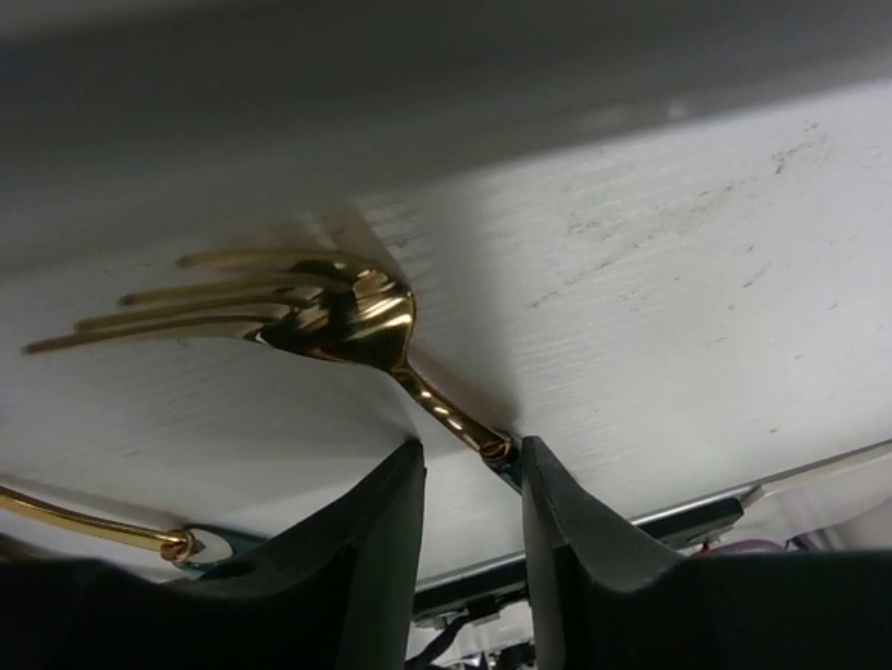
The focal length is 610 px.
* **the gold fork @ (311, 302) distance from fingertips:** 0.071 m
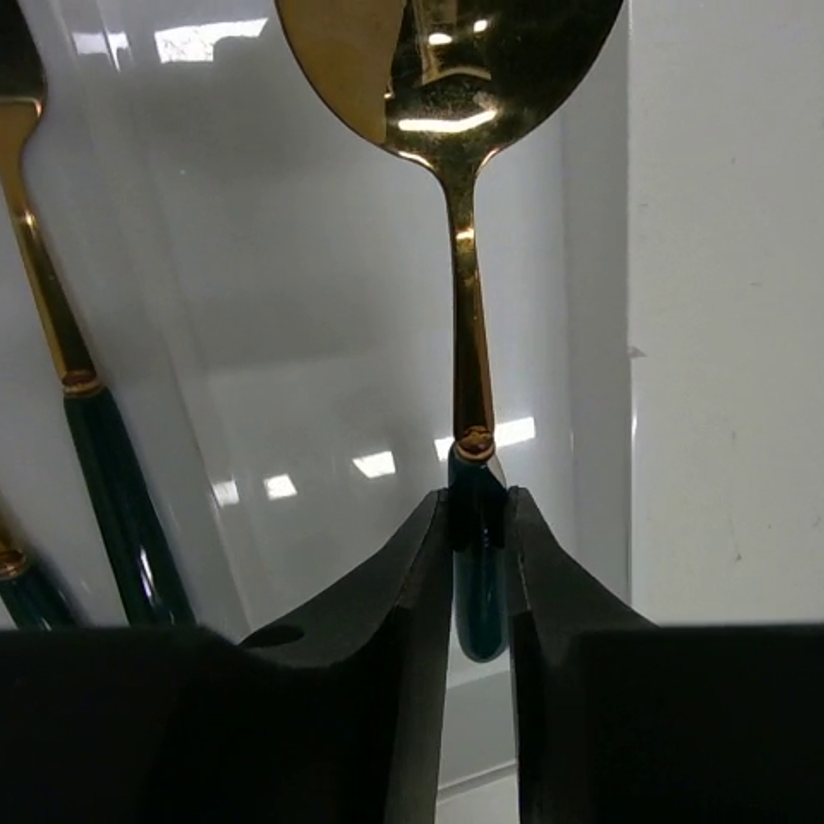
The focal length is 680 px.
* **the gold spoon @ (442, 81) distance from fingertips:** 0.084 m
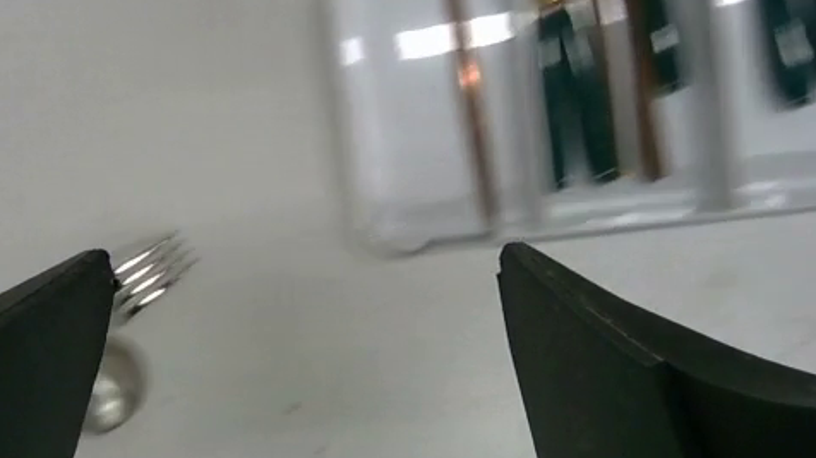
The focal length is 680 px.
* **the dark green handle @ (789, 52) distance from fingertips:** 0.267 m
